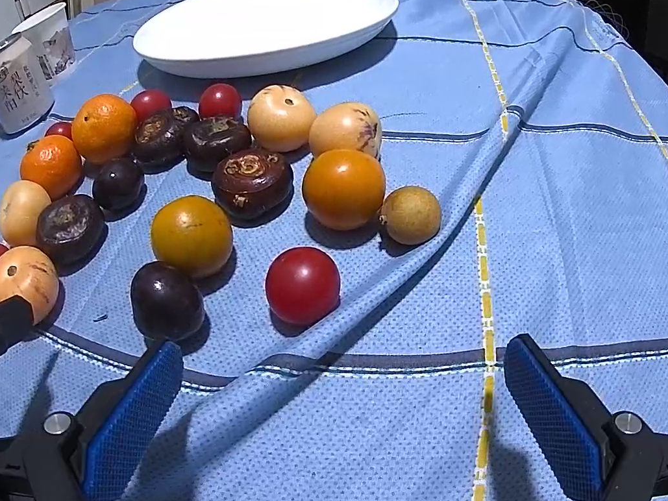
[request] Reading the image from its left edge, does the deep orange fruit located at (x=105, y=122) come later than the red tomato located at (x=303, y=281)?
[reply] no
[request] Which of the red tomato located at (x=303, y=281) or the deep orange fruit located at (x=105, y=122) would come nearer the other if slid rightward in the camera's view?
[reply] the deep orange fruit
